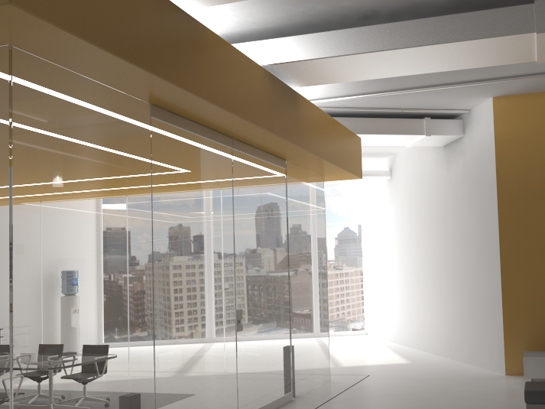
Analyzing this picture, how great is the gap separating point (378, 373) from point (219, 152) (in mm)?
5545

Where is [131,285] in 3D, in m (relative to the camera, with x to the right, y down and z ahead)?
(-1.19, 0.69, 5.79)

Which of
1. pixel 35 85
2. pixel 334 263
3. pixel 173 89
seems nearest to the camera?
pixel 35 85

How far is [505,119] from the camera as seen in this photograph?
10840 mm

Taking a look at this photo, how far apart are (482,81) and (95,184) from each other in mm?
6591

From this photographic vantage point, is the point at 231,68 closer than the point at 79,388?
No

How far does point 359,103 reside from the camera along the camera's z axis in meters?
11.2

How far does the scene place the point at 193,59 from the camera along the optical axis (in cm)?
605

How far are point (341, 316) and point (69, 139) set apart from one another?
14069 millimetres

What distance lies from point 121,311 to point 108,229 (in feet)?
2.26

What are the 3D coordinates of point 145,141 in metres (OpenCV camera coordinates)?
(-1.13, -0.56, 6.16)

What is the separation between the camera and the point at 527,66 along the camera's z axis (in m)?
9.35

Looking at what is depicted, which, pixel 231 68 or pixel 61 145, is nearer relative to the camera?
pixel 61 145

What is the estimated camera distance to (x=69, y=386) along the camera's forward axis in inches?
196

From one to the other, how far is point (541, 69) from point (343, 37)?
372 cm

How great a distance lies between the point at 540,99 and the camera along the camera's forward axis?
10.7 meters

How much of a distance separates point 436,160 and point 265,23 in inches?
265

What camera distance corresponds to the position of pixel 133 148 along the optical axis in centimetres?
597

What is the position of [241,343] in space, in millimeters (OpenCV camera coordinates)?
(-358, 1593, 7736)

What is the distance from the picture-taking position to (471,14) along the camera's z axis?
6.87 m

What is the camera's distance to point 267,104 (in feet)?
24.9

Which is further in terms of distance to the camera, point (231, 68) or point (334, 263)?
point (334, 263)

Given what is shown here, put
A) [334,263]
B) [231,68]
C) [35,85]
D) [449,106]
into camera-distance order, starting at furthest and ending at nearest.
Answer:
1. [334,263]
2. [449,106]
3. [231,68]
4. [35,85]
